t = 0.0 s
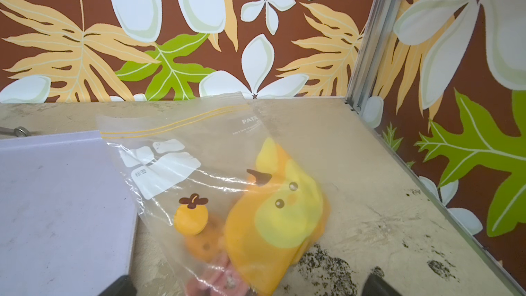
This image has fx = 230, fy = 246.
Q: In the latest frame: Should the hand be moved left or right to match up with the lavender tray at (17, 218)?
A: left
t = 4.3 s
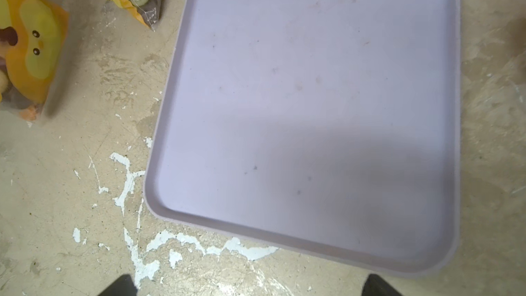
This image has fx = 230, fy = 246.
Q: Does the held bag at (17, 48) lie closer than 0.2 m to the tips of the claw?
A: no
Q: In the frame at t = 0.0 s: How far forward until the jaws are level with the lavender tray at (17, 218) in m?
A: approximately 0.118 m
